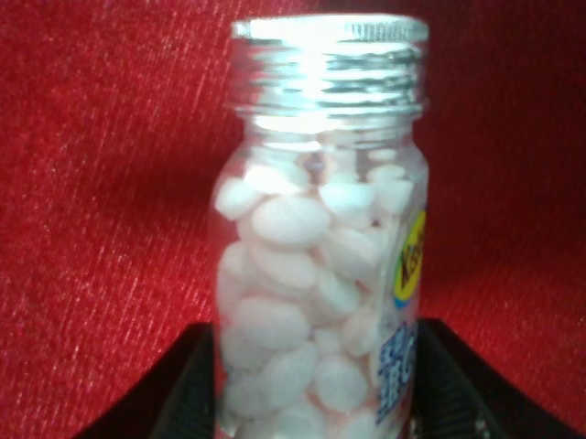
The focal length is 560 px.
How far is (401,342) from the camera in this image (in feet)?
0.324

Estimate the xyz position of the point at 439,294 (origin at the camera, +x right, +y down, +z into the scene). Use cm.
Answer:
(4.0, 2.1, 15.2)

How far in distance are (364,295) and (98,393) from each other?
0.095 m

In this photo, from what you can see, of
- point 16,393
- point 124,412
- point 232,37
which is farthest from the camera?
point 16,393

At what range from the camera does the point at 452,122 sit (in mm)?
140

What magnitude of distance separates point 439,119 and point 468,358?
0.067 m

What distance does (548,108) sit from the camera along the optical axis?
0.141 m

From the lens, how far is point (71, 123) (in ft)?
0.434

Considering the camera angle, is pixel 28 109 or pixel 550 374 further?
pixel 550 374

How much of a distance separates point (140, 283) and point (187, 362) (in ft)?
0.183

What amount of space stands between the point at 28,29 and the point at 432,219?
10.7cm

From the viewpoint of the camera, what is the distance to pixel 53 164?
0.134m

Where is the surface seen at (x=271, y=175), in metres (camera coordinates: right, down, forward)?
(-0.003, -0.007, 0.092)

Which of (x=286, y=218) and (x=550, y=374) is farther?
(x=550, y=374)

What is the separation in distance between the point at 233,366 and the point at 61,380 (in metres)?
0.073

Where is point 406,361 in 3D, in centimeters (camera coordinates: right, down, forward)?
(2.1, 2.7, 10.3)

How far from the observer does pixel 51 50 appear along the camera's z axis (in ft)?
0.419

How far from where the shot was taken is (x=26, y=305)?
0.470ft

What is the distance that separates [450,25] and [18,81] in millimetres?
101

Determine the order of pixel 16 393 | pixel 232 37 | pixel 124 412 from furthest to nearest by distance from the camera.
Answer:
pixel 16 393 → pixel 232 37 → pixel 124 412

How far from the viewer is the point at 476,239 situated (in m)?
0.149

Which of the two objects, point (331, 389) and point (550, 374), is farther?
point (550, 374)

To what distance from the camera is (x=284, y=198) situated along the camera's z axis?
0.089 meters
